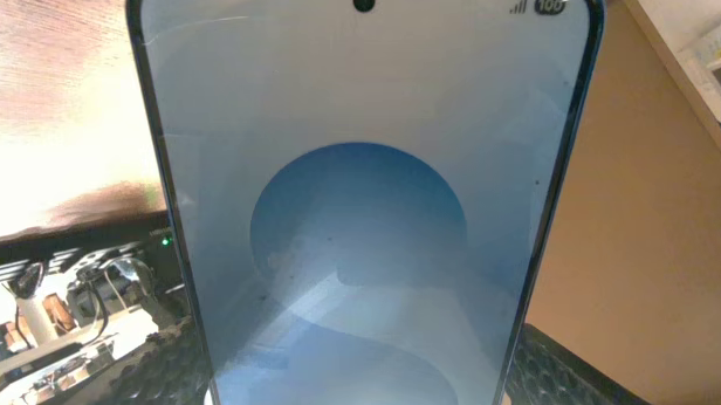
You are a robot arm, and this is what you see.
Find the depth of point (709, 347). A rough figure will do. Write numbers in words. -> twenty-eight inches
nearer the camera? point (553, 76) or point (570, 232) -> point (553, 76)
farther from camera: point (482, 314) than point (46, 31)? Yes or no? -> no
how far between point (46, 31) and point (553, 76)
A rough figure will do. Write numbers in words. -> nine inches
Let me know the depth of point (438, 258). A rough figure will do. Write numbers in words. -> three inches
Please estimate how far point (709, 347) lies from point (570, 232). A rough figure will do. Write numbers in words. -> thirteen inches
From the camera, how far is point (526, 340)? A rough figure will do. Write numbers in words. -> three inches
